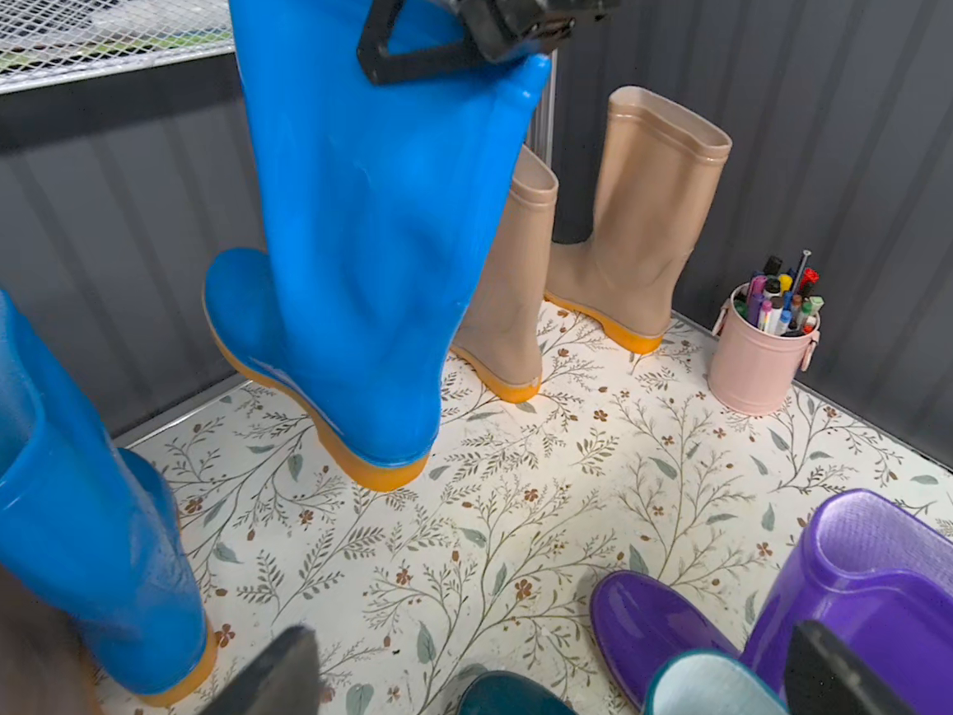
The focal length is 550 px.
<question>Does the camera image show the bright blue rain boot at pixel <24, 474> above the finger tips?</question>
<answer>Yes.</answer>
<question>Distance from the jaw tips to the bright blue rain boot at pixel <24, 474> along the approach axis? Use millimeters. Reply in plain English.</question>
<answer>Projected onto the approach axis, the distance from the fingertips to the bright blue rain boot at pixel <24, 474> comes to 126 mm.</answer>
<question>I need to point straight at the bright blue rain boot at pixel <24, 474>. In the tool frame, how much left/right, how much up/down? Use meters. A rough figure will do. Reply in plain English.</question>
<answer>The alignment correction needed for the bright blue rain boot at pixel <24, 474> in gripper coordinates is 0.23 m to the left and 0.07 m down.</answer>
